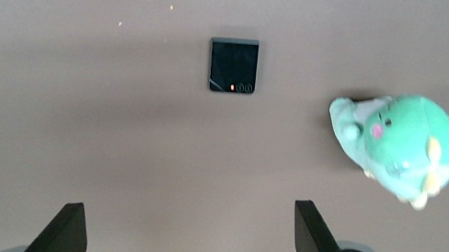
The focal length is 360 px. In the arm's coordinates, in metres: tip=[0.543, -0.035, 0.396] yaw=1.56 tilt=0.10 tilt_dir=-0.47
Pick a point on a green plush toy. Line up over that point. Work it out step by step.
Green plush toy: at (400, 146)
Where the gripper would land: (215, 65)
Gap right in the image ≈ 0.216 m
Gap up in the image ≈ -0.068 m
Image right, in the arm's axes = (cos(yaw), sin(yaw)) = (cos(1.56), sin(1.56)) = (0.011, 1.000)
Image up, in the arm's axes = (-sin(yaw), cos(yaw)) = (-1.000, 0.011)
Move = gap right · image right + gap up · image up = 0.216 · (0.011, 1.000) + (-0.068) · (-1.000, 0.011) = (0.070, 0.215) m
Target = tip + move = (0.543, -0.035) + (0.070, 0.215) = (0.613, 0.180) m
Length of the move = √(0.070² + 0.215²) = 0.226 m
Lined up already (within 0.02 m)? 0.226 ≥ 0.02, so no
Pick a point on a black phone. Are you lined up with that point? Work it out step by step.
Black phone: at (233, 65)
Where the gripper would land: (215, 65)
Gap right in the image ≈ 0.027 m
Gap up in the image ≈ 0.000 m
Image right, in the arm's axes = (cos(yaw), sin(yaw)) = (cos(1.56), sin(1.56)) = (0.011, 1.000)
Image up, in the arm's axes = (-sin(yaw), cos(yaw)) = (-1.000, 0.011)
Move = gap right · image right + gap up · image up = 0.027 · (0.011, 1.000) + 0.000 · (-1.000, 0.011) = (0.000, 0.027) m
Target = tip + move = (0.543, -0.035) + (0.000, 0.027) = (0.543, -0.008) m
Length of the move = √(0.000² + 0.027²) = 0.027 m
Lined up (within 0.02 m)? 0.027 ≥ 0.02, so no
